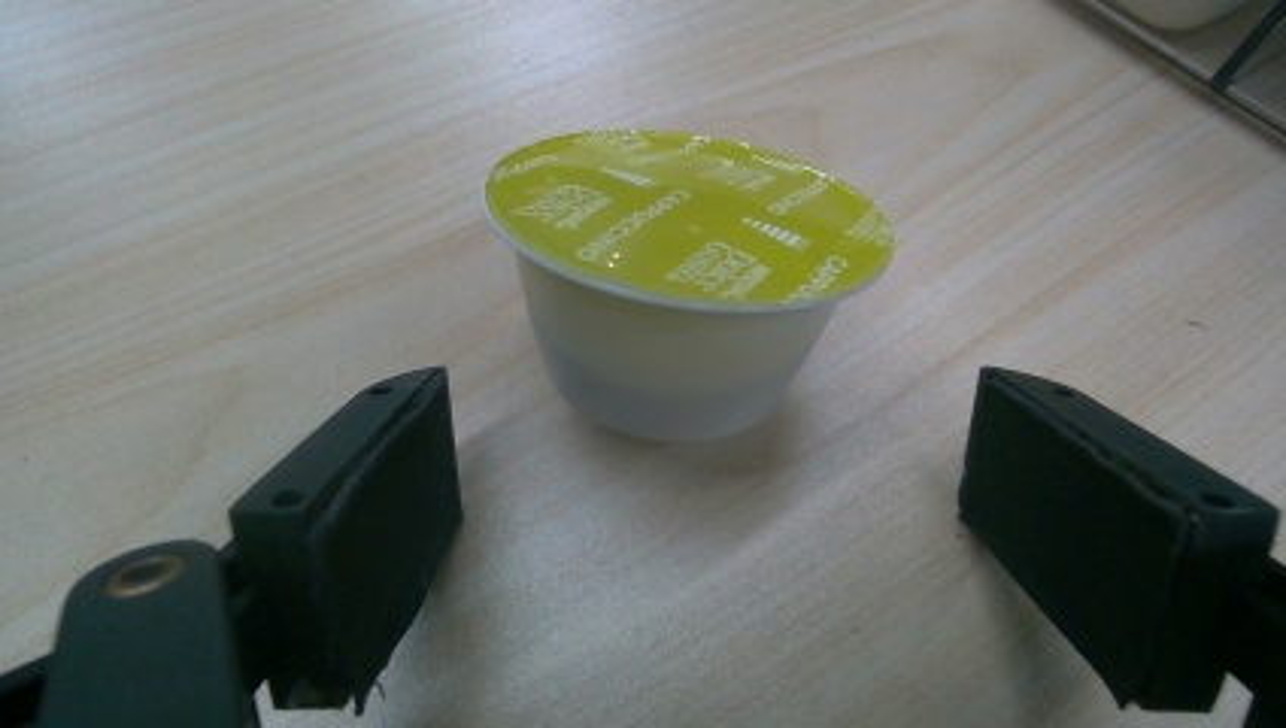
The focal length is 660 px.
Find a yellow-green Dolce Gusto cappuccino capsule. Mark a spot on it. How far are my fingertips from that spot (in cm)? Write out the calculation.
Where the fingertips would meet: at (699, 408), depth ≈ 11.4 cm
Yellow-green Dolce Gusto cappuccino capsule: at (693, 244), depth ≈ 8.0 cm
Ahead = object depth - fingertip depth = 8.0 - 11.4 = -3.4 cm
Right of the fingertips ≈ -0.4 cm
Down from the fingertips ≈ -2.2 cm
Distance = sqrt(ahead^2 + right^2 + down^2) = sqrt((-3.4)^2 + (-0.4)^2 + (-2.2)^2) = 4.1 cm
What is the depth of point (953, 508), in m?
0.104
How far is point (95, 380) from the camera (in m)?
0.115
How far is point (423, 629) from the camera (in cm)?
9.5
